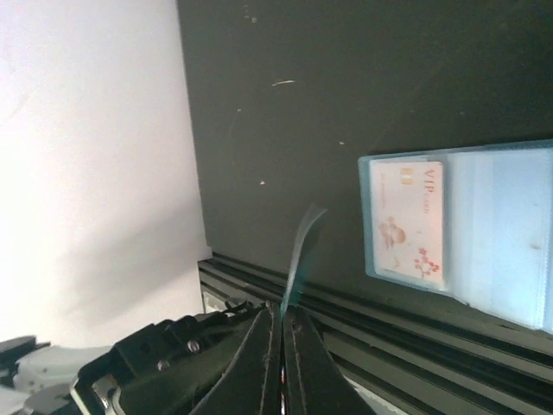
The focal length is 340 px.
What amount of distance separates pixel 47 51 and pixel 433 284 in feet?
2.28

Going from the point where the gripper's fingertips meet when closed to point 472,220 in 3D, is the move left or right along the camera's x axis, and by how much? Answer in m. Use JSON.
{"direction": "right", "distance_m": 0.120}

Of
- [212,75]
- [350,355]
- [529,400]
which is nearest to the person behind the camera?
[529,400]

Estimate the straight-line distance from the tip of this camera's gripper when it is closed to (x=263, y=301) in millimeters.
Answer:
383

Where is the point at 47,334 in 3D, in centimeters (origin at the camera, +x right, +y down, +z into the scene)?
(-39.5, 22.0, 58.6)

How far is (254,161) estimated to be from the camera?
0.46 metres

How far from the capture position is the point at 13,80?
559 mm

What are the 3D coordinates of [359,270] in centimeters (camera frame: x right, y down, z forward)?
(8.1, 5.8, 31.7)

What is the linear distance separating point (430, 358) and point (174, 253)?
0.55m

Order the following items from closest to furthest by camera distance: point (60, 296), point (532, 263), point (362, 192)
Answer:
1. point (532, 263)
2. point (362, 192)
3. point (60, 296)

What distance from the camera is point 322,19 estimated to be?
313 mm

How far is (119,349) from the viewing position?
185 millimetres

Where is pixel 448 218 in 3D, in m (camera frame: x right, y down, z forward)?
(0.116, 0.006, 0.221)

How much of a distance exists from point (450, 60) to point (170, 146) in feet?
1.89

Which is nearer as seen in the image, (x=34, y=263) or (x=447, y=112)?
(x=447, y=112)

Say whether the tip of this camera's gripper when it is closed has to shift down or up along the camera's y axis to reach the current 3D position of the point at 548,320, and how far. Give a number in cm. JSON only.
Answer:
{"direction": "down", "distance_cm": 2.4}

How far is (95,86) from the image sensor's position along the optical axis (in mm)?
621

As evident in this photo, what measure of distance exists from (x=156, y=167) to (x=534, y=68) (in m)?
0.62

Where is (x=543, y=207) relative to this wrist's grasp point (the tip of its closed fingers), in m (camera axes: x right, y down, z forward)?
(0.135, -0.034, 0.075)

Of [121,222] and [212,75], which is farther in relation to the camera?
[121,222]

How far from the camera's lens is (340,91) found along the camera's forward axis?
305 mm

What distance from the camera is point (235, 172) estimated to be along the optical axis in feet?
1.69

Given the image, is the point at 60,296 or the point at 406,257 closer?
the point at 406,257

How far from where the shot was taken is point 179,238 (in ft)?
2.31

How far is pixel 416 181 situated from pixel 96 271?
0.59 metres

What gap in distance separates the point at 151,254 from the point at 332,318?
1.453ft

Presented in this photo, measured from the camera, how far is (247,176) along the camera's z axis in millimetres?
484
